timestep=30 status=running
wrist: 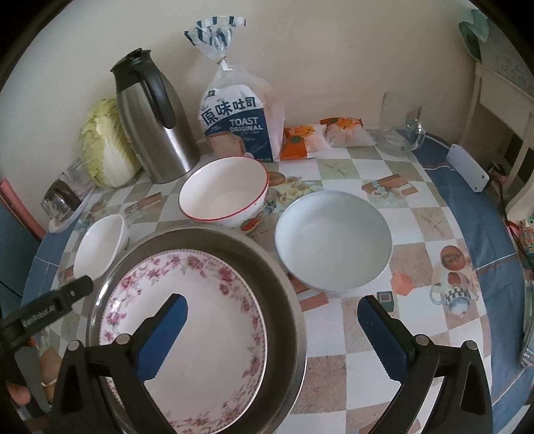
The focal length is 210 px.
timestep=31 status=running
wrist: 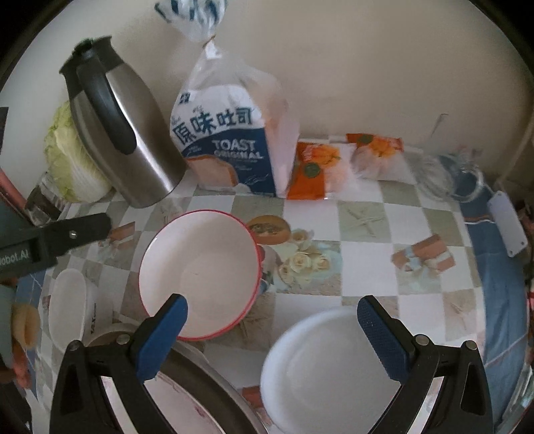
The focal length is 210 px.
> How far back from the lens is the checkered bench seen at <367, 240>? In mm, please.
218
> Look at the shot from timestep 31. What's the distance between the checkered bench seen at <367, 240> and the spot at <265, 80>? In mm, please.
205
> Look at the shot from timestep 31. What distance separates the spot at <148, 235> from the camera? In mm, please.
253
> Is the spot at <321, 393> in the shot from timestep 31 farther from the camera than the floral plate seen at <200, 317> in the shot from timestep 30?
no
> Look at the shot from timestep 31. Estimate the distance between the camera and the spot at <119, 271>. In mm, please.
230
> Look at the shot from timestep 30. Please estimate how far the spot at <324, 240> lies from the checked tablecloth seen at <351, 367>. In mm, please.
138
